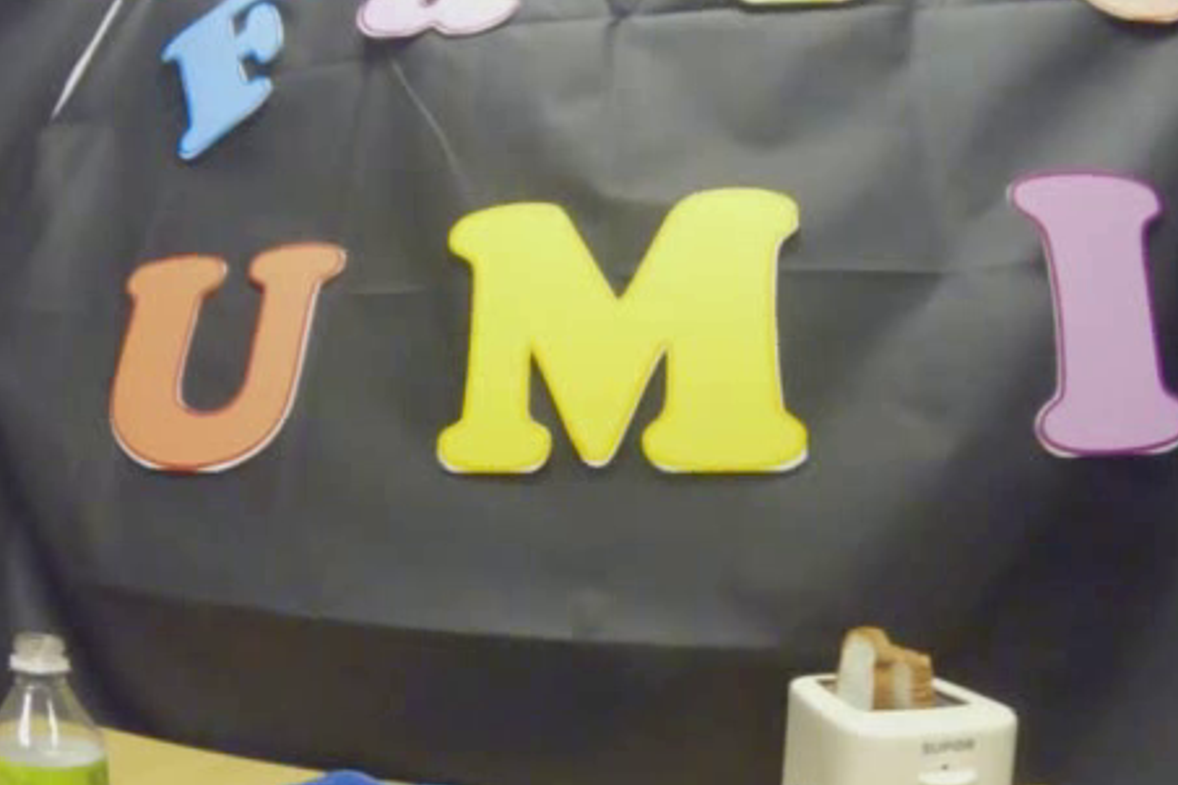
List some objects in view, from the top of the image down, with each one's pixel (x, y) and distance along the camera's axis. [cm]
yellow letter M: [700, 297]; 76.7 cm
orange letter U: [149, 419]; 85.7 cm

